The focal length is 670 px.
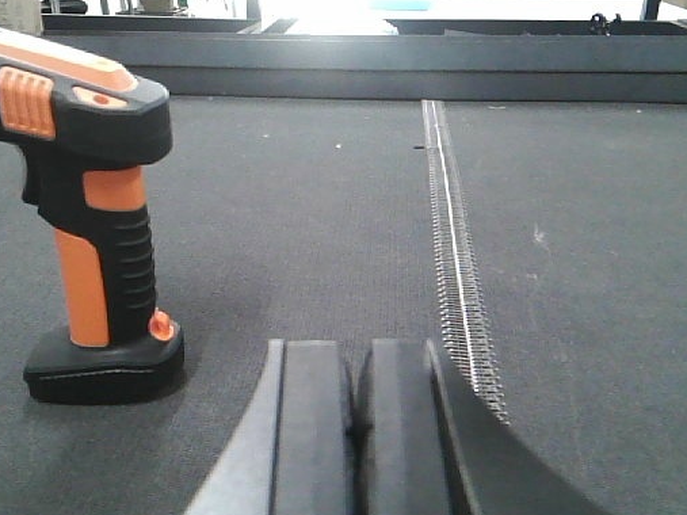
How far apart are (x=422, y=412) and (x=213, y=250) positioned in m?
0.42

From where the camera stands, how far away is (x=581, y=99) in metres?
0.89

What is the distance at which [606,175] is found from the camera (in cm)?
64.6

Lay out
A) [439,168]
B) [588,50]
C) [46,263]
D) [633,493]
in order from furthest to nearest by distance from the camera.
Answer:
[588,50] → [439,168] → [46,263] → [633,493]

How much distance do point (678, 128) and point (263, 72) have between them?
526mm

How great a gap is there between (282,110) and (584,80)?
15.72 inches

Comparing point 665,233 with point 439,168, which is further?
point 439,168

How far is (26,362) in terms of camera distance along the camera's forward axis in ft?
1.25

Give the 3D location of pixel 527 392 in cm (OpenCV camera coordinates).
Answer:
(9.7, 7.1, 36.0)

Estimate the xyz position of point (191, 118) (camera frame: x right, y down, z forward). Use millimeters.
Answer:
(-187, -172, 825)

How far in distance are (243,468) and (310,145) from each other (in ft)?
2.15

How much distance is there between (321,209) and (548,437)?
297 mm

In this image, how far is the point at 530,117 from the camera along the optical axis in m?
0.82

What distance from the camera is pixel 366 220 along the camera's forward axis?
1.816ft

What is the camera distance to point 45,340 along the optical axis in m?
0.36

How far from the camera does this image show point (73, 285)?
335 millimetres

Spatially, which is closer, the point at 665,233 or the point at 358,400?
the point at 358,400

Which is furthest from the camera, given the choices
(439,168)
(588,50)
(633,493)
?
(588,50)

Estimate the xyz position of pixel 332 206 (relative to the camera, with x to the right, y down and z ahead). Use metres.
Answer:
(-0.009, -0.044, 0.576)

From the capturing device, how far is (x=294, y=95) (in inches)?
36.05

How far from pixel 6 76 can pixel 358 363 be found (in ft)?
0.74

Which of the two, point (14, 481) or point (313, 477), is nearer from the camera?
point (313, 477)

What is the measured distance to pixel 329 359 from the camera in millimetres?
105
